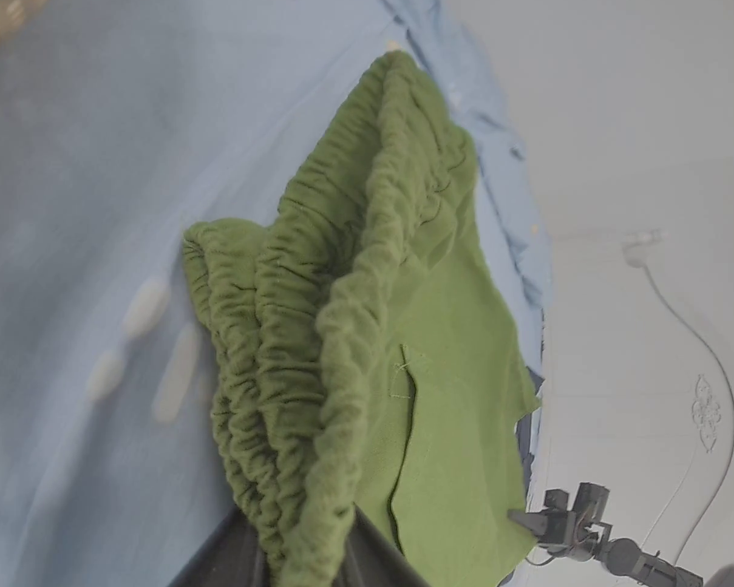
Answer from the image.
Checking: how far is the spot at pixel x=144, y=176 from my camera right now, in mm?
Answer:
73mm
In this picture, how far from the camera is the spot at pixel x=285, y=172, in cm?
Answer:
12.4cm
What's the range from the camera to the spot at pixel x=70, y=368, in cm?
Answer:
4.9cm
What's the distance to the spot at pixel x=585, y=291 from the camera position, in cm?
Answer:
112.7cm
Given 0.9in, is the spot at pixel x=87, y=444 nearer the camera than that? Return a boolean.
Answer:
false
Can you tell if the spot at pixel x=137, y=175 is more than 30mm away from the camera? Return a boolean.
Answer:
true
